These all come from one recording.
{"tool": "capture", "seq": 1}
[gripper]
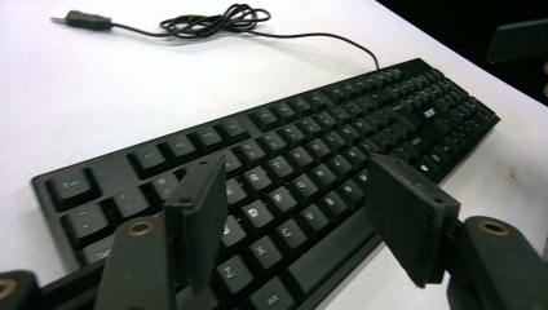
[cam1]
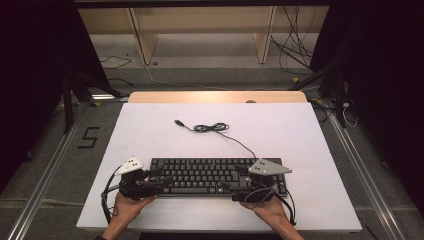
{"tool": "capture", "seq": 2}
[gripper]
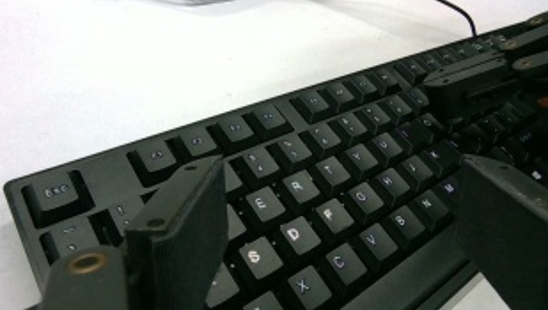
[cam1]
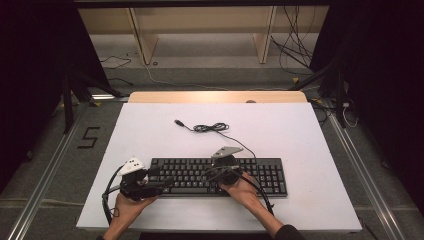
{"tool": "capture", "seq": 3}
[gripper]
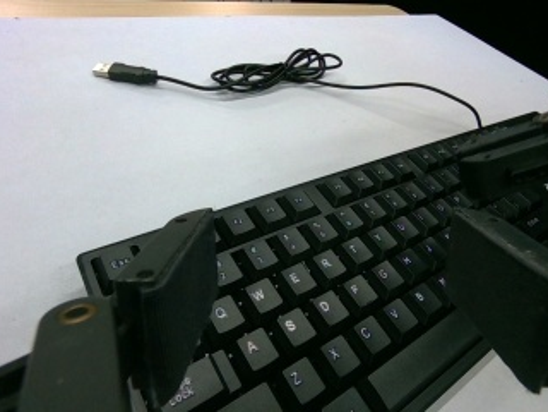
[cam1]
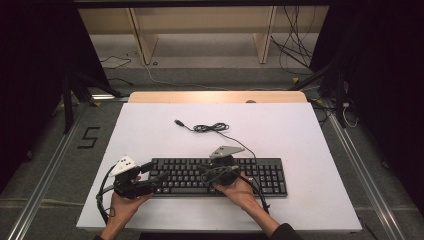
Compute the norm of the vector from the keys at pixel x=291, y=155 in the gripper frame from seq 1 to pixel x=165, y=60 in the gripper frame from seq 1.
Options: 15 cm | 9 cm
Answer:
15 cm
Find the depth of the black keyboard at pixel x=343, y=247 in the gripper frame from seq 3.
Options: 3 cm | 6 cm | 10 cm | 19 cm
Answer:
19 cm
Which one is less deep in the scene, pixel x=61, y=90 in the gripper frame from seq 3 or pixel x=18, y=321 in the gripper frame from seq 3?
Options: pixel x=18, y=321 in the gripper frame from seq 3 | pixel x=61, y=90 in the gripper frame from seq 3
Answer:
pixel x=18, y=321 in the gripper frame from seq 3
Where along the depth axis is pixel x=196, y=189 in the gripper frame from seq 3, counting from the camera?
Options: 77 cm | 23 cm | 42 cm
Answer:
23 cm
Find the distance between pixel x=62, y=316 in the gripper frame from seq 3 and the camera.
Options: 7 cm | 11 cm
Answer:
7 cm
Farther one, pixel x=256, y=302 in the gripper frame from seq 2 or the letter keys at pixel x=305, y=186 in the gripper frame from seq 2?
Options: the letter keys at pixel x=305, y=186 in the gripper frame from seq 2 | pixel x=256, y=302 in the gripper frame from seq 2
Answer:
the letter keys at pixel x=305, y=186 in the gripper frame from seq 2
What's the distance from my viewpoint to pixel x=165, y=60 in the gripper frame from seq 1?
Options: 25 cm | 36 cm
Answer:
25 cm
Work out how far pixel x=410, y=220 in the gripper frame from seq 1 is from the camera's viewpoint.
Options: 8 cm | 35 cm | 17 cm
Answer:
8 cm
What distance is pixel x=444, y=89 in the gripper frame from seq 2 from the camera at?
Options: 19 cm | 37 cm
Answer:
19 cm
